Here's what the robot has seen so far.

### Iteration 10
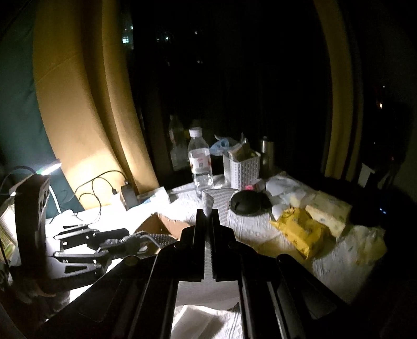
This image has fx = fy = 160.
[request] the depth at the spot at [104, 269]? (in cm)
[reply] 11.4 centimeters

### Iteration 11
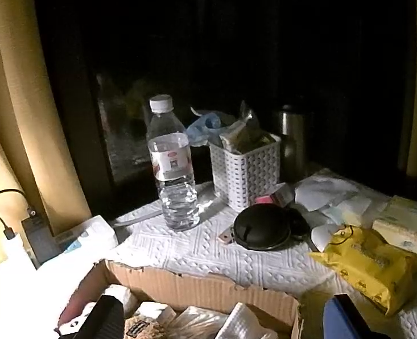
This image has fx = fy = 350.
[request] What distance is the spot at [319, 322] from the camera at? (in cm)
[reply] 39.3 centimeters
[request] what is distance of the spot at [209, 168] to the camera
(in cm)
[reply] 72.3 centimeters
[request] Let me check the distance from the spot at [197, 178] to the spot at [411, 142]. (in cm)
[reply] 53.8 centimeters
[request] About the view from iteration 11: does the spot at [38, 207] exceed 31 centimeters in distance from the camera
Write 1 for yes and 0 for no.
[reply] 1
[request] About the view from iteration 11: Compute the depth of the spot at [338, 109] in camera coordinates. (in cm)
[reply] 88.2 centimeters
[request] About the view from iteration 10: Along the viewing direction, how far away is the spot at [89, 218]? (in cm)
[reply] 43.2 centimeters
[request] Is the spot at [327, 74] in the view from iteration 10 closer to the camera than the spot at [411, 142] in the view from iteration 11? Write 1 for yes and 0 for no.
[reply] 1
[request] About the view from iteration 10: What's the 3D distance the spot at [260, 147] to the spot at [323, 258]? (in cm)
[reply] 40.7 centimeters
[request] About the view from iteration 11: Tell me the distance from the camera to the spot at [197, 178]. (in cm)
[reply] 72.0 centimeters
